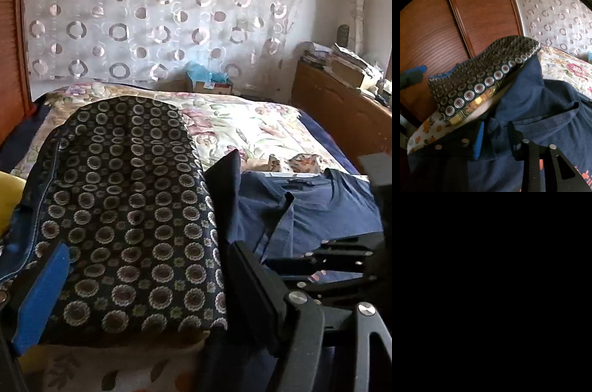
Could you work out the distance between point 150,346 and point 164,271?
1: 0.07 metres 2: 0.13 metres
1

How far from point 193,63 is point 299,274?
1: 4.09 metres 2: 1.96 metres
2

depth of point 299,274
1: 0.06 metres 2: 0.45 metres 3: 0.11 metres 4: 0.23 metres
4

depth from camera for point 301,63
1: 1.97 metres 2: 4.32 metres
1

Please compute the straight-line distance between point 69,19 and point 301,63.
1: 1.92 metres 2: 1.13 metres
1

What is the depth separation between point 150,346 and point 69,19, the farther of the two?
1: 1.21 metres 2: 0.64 metres
1

what depth is point 92,35 at
1: 1.52 metres 2: 0.90 metres
1

Report the depth value at point 193,63.
1: 2.63 metres 2: 1.85 metres
2

